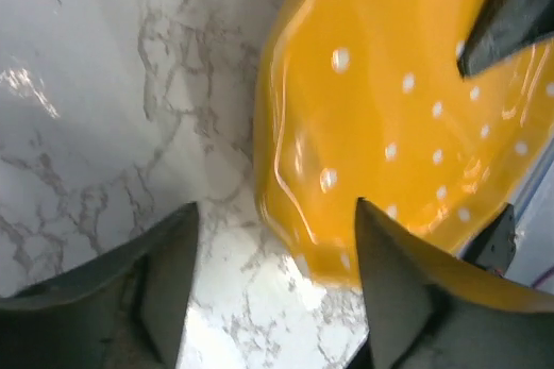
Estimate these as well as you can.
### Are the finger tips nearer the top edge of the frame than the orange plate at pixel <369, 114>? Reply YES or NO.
NO

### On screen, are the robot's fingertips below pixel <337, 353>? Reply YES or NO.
NO

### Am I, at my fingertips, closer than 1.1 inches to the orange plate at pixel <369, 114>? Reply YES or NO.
NO

